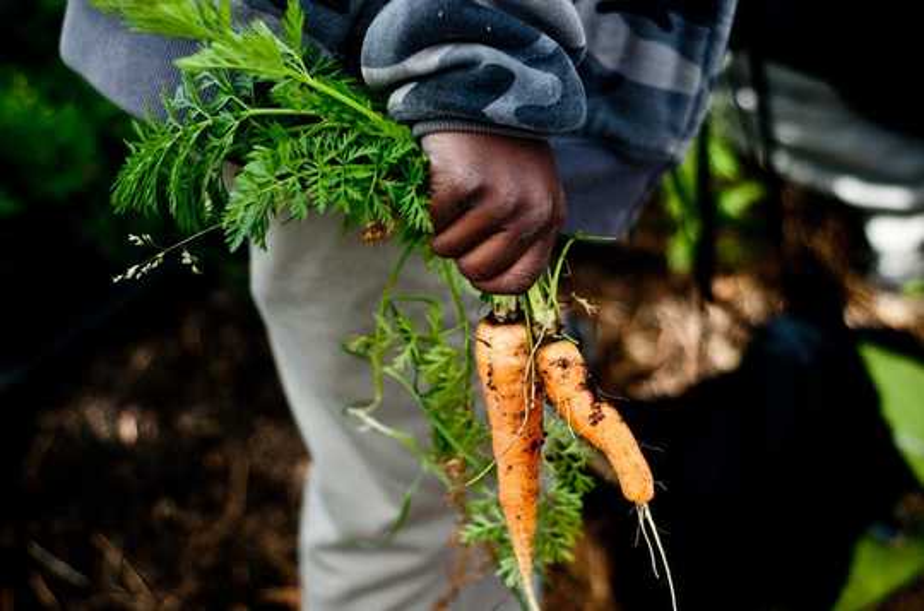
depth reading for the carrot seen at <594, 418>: 76 centimetres
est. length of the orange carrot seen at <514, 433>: 16 centimetres
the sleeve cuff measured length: 6 centimetres
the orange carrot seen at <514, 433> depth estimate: 78 centimetres
